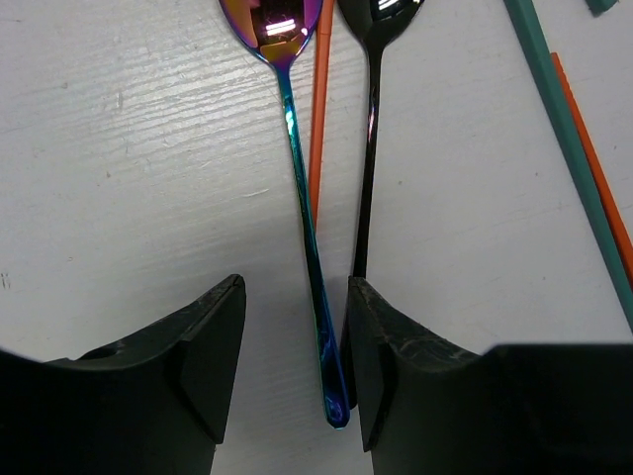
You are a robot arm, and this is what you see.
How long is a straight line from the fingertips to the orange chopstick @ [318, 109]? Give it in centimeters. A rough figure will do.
7

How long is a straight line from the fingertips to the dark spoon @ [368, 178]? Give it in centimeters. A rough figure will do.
5

